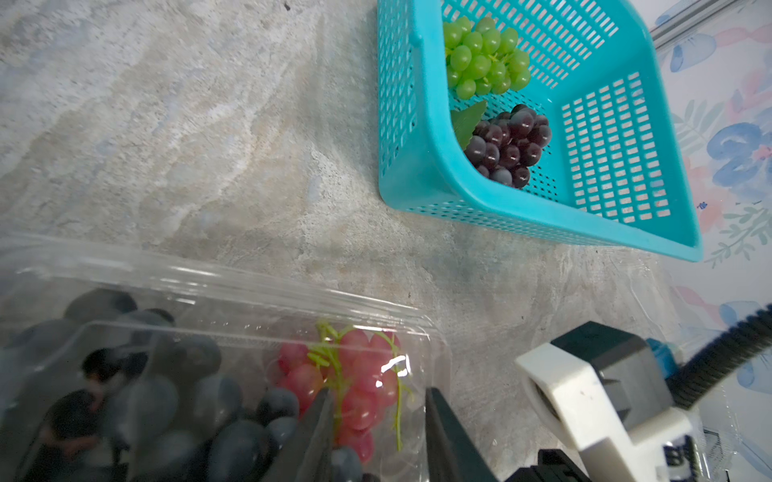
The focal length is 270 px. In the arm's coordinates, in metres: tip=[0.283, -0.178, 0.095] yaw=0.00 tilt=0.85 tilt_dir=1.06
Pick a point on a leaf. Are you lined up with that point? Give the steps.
Leaf: pixel (465, 119)
Going straight down, the gripper lands at: (313, 364)
Offset right in the picture: about 0.081 m
Offset up in the picture: about 0.153 m
Picture right, in the arm's axes = (cos(yaw), sin(yaw)) = (cos(0.00), sin(0.00)) = (1.000, 0.000)
Picture up, in the arm's axes = (-sin(yaw), cos(yaw)) = (0.000, 1.000)
Move = offset right * picture right + offset up * picture up = 0.081 * (1.000, 0.000) + 0.153 * (0.000, 1.000) = (0.081, 0.153) m
Target = tip + move = (0.283, -0.178) + (0.081, 0.153) = (0.364, -0.025) m
Length of the move = sqrt(0.081^2 + 0.153^2) = 0.173 m
Lined up (within 0.02 m)? 0.173 >= 0.02, so no
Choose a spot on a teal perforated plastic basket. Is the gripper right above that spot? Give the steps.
Teal perforated plastic basket: pixel (607, 191)
Going straight down, the gripper lands at: (313, 364)
Offset right in the picture: about 0.329 m
Offset up in the picture: about 0.163 m
Picture right, in the arm's axes = (cos(yaw), sin(yaw)) = (cos(0.00), sin(0.00)) = (1.000, 0.000)
Picture up, in the arm's axes = (-sin(yaw), cos(yaw)) = (0.000, 1.000)
Move = offset right * picture right + offset up * picture up = 0.329 * (1.000, 0.000) + 0.163 * (0.000, 1.000) = (0.329, 0.163) m
Target = tip + move = (0.283, -0.178) + (0.329, 0.163) = (0.612, -0.015) m
Length of the move = sqrt(0.329^2 + 0.163^2) = 0.367 m
Lined up (within 0.02 m)? 0.367 >= 0.02, so no
